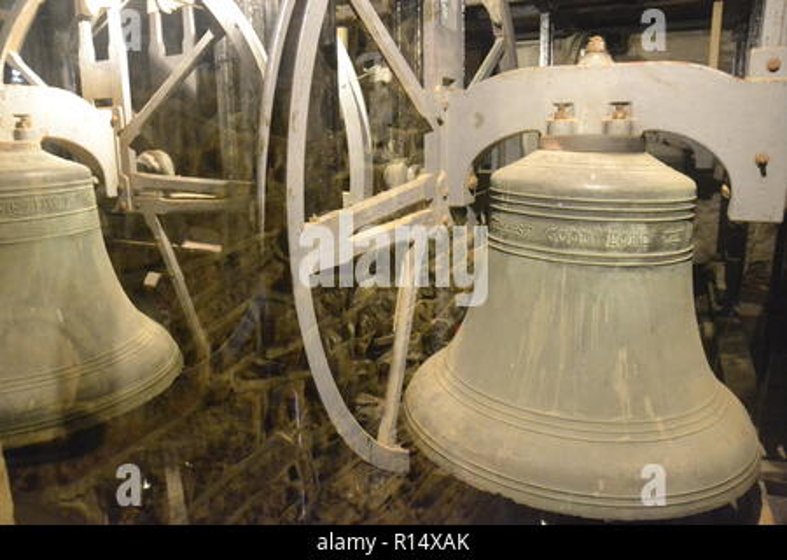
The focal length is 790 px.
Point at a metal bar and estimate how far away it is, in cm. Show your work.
Position in the image: (399, 349)
Endpoints: (387, 443), (413, 245)
Size in pixels = sqrt((413 - 387)^2 + (443 - 245)^2) = 200 px
Physical size: about 64.6 cm
Distance from the camera = focal length * physical size / size in pixels = 790 * 64.6 / 200 = 255.2 cm
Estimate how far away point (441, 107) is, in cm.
243.8
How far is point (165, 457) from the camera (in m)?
3.132
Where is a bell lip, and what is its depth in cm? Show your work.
Position in the image: (560, 496)
Endpoints: (413, 440), (735, 499)
Size in pixels = sqrt((735 - 413)^2 + (499 - 440)^2) = 327 px
Physical size: about 76.7 cm
Distance from the camera = focal length * physical size / size in pixels = 790 * 76.7 / 327 = 185.3 cm
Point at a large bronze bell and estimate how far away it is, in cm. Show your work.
Position in the image: (586, 350)
Endpoints: (576, 137), (597, 515)
Size in pixels = sqrt((597 - 576)^2 + (515 - 137)^2) = 379 px
Physical size: about 92.2 cm
Distance from the camera = focal length * physical size / size in pixels = 790 * 92.2 / 379 = 192.2 cm
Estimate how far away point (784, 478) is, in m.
2.938
